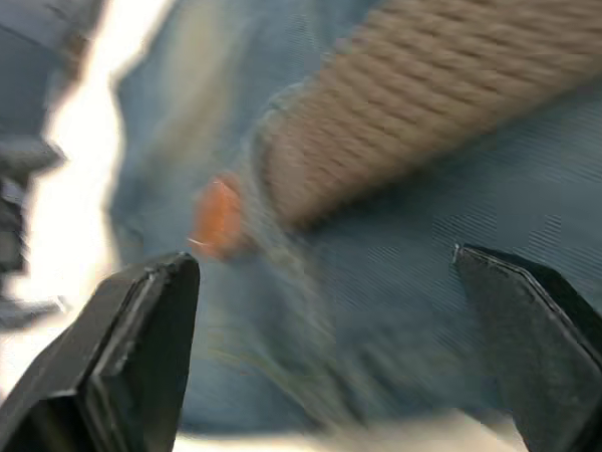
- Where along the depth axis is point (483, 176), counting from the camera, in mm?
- 100 millimetres.
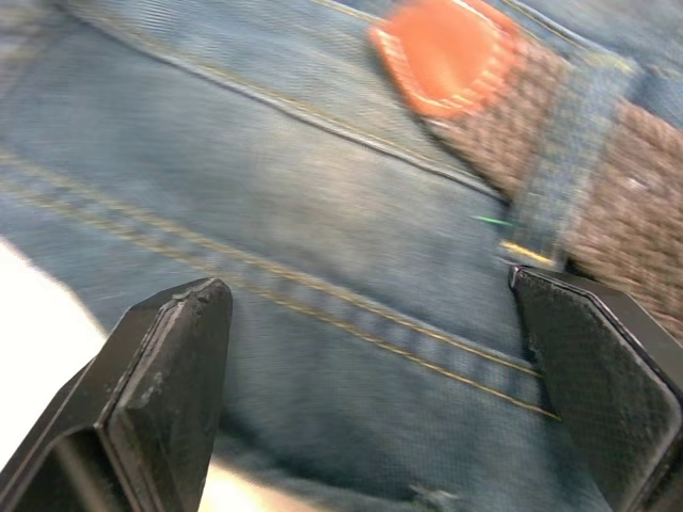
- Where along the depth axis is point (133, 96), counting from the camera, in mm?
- 120 millimetres.
